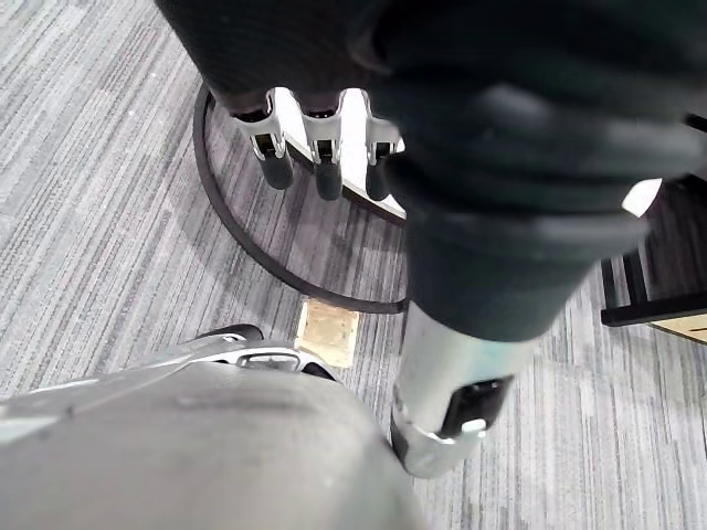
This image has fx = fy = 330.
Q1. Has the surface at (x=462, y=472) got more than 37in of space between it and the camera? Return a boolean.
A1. false

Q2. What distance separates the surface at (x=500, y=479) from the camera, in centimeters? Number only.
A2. 65.7

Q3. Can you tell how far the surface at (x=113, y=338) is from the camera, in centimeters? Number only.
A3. 51.4

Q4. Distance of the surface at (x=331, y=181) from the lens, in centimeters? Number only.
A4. 19.2

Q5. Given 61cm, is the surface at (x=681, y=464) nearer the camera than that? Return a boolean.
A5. false

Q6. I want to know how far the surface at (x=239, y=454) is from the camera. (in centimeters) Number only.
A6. 13.6

